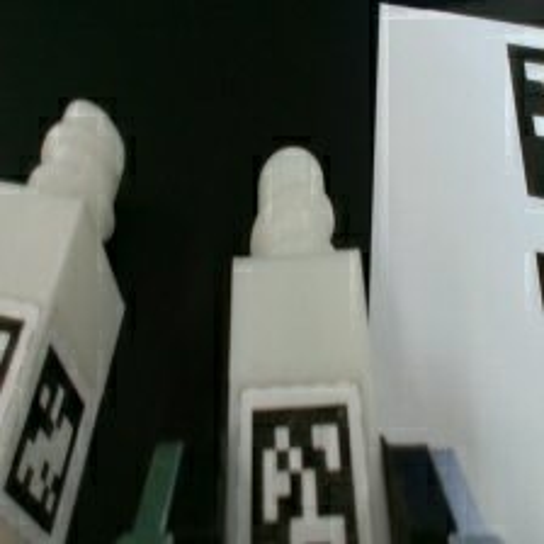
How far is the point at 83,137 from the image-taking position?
11.7cm

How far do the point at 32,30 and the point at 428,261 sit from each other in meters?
0.180

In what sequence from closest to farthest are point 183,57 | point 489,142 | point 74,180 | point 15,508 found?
point 15,508, point 74,180, point 489,142, point 183,57

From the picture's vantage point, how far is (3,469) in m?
0.079

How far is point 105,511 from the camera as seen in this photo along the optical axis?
0.103m

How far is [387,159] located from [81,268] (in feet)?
0.339

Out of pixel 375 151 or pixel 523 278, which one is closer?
pixel 523 278

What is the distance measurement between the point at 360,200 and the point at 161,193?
0.236ft

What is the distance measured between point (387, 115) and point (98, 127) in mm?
103

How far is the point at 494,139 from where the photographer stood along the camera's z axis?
0.470ft

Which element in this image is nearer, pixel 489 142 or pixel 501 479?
pixel 501 479

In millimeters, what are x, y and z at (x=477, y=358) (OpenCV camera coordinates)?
(60, 15, 114)

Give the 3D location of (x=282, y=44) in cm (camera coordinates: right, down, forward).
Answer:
(0.3, -5.4, 16.7)

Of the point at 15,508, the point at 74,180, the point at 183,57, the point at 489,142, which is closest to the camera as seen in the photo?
the point at 15,508

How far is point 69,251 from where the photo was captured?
96 mm

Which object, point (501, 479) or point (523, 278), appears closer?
point (501, 479)

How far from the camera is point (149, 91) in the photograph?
160mm

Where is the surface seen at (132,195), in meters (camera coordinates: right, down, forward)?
(-0.052, -0.015, 0.141)

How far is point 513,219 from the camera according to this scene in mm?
131

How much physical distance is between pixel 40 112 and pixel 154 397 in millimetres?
94

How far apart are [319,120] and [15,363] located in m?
0.108

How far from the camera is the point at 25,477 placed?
85 millimetres

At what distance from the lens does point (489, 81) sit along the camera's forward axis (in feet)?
0.505
